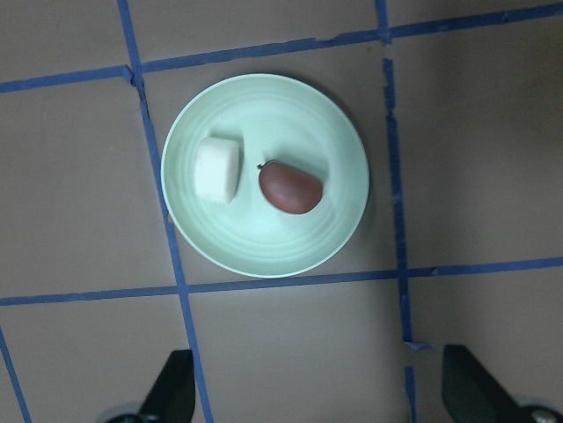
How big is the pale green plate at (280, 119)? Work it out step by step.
Real span ~ 18.6 cm
Edges: (162, 175), (368, 175)
Span in the image = 368 - 162 = 206 px
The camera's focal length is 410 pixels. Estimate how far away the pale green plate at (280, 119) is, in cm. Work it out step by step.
Distance = focal length * real span / span in the image = 410 * 18.6 / 206 = 37.0 cm
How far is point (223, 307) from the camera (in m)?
0.421
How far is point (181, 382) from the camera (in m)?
0.130
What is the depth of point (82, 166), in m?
0.384
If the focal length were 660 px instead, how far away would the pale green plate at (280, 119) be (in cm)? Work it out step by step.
Distance = focal length * real span / span in the image = 660 * 18.6 / 206 = 59.6 cm
